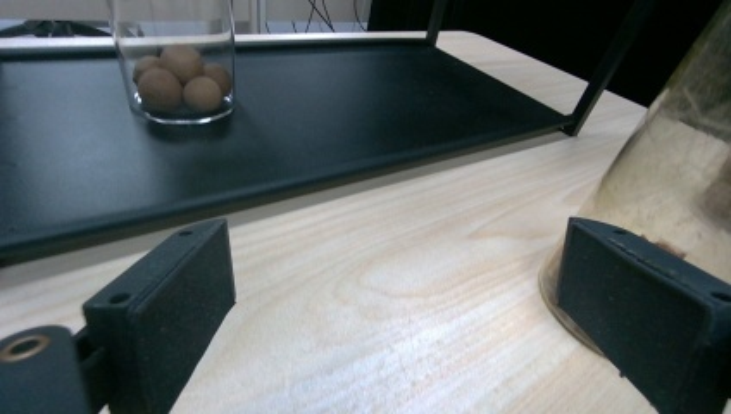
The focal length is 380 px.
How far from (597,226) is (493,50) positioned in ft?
1.57

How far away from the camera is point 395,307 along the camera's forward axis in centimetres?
15.6

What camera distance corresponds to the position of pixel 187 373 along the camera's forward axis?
0.07 m

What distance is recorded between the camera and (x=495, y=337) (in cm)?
15.3

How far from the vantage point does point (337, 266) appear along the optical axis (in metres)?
0.17

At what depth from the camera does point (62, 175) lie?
0.17 m

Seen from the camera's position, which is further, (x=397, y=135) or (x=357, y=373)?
(x=397, y=135)

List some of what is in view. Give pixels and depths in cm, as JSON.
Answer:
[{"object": "shelf jar", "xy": [176, 59], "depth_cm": 19.8}]

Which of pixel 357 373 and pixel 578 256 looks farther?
pixel 357 373

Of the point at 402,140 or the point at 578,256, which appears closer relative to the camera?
the point at 578,256

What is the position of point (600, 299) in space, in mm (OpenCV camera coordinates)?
(52, 20, 82)

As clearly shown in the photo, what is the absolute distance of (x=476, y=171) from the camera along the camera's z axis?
25.2 cm

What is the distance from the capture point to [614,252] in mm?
77

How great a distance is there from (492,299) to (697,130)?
9.6 centimetres

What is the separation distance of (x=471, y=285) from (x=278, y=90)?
0.650 feet

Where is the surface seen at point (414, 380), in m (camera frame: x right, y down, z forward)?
(0.018, 0.062, 0.133)

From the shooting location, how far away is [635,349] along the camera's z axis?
7.3 cm

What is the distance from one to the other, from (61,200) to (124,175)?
2.8 cm
